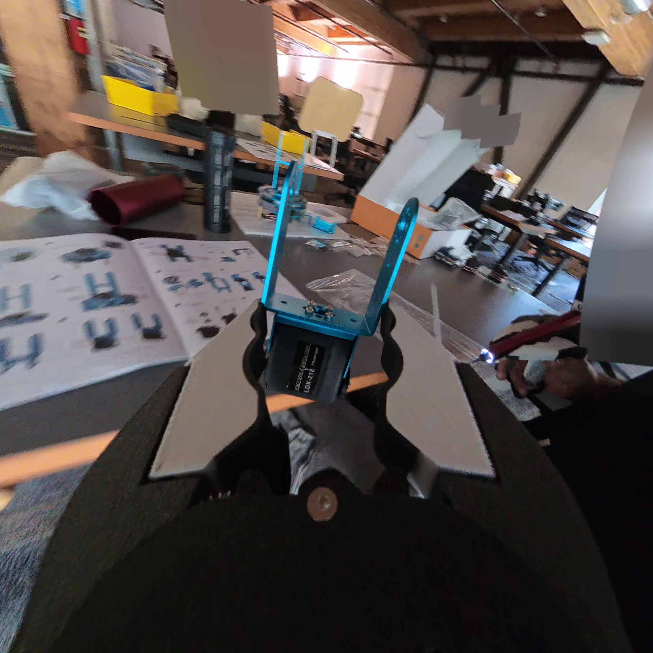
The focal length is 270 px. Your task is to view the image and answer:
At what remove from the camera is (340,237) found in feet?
2.478

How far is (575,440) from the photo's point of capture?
327mm

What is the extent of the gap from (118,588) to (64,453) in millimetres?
252

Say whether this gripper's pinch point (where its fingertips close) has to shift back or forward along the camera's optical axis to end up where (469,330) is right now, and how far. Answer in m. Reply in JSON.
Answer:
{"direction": "forward", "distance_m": 0.401}

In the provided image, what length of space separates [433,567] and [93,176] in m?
0.683

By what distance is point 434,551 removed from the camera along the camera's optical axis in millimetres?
46

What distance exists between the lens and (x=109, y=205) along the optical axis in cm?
47.9

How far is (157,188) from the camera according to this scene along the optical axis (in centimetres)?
53.9

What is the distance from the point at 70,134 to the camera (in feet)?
6.364

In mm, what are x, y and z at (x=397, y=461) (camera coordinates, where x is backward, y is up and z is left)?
(-72, -35, -19)

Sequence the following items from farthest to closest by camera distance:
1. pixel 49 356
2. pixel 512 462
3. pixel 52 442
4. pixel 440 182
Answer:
pixel 440 182
pixel 49 356
pixel 52 442
pixel 512 462

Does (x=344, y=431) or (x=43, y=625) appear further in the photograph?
(x=344, y=431)

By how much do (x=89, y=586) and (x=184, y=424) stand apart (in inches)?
1.22

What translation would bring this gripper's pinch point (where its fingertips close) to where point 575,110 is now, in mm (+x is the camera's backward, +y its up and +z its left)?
(-4654, 3771, -4371)

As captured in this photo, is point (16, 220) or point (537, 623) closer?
point (537, 623)

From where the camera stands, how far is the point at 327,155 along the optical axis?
1720mm

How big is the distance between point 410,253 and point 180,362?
717 mm

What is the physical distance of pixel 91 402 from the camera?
243 millimetres

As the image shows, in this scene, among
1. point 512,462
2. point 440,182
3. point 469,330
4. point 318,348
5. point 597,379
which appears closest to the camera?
point 512,462

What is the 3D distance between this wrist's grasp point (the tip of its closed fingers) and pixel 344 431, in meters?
0.400

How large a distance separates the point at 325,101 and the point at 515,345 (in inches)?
61.17

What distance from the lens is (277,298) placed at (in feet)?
0.476

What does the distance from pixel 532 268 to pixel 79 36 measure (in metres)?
5.521

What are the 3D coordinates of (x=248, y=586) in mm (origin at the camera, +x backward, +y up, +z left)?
(-42, -40, 12)

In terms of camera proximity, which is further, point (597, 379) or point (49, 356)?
point (597, 379)

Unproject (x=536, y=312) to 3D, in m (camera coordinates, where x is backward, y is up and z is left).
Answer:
(-0.751, 0.040, -0.576)

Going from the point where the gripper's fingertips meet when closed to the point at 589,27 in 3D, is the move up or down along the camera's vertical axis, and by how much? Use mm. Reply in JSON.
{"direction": "up", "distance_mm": 3640}
